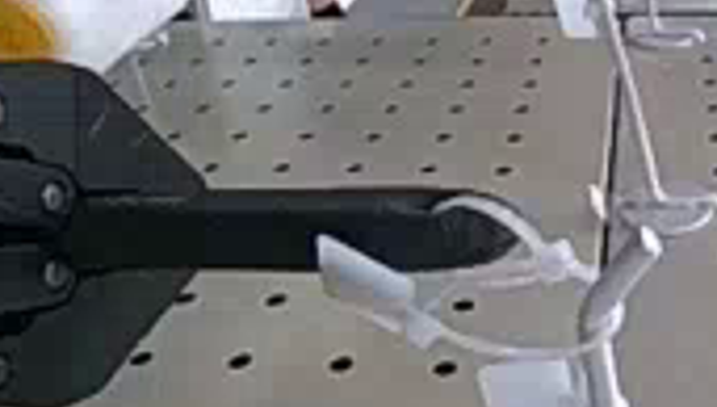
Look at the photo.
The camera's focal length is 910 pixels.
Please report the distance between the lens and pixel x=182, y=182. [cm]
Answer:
Roughly 15.8 centimetres
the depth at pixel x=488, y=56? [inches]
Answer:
Roughly 17.9 inches
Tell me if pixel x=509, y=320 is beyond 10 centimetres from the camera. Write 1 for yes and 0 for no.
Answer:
1
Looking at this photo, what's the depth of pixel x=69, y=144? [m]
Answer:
Roughly 0.140 metres
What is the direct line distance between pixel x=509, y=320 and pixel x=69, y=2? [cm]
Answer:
Roughly 15.1 centimetres
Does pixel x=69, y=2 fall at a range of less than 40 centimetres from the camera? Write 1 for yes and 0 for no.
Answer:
1
